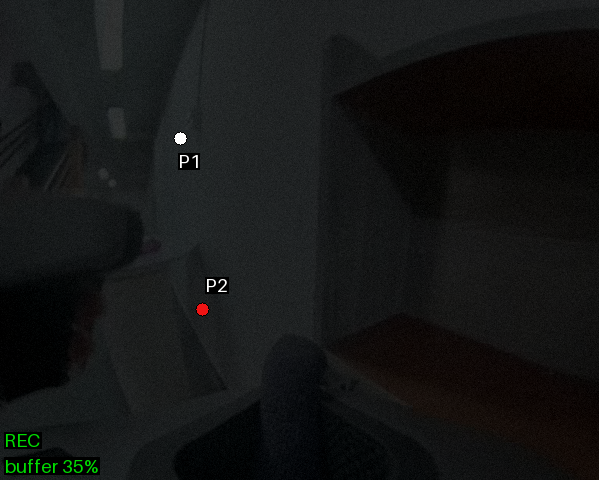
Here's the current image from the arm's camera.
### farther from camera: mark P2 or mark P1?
Mark P1.

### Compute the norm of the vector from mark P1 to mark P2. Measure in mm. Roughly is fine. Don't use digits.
One thousand eighty-nine millimetres.

